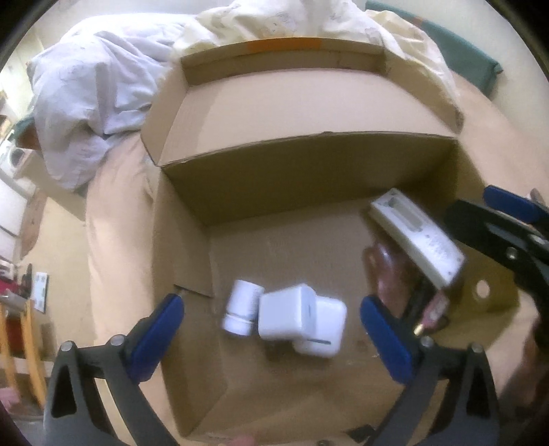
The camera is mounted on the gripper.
1. Say the depth of the small white bottle at column 243, row 304. [centimeters] Number only.
17.4
2. The small white bottle at column 243, row 304 — how wide is it in reality, in centimeters? Number only.
2.7
3. Camera distance of the white charger at column 288, row 310, in centimeters? Number only.
15.8
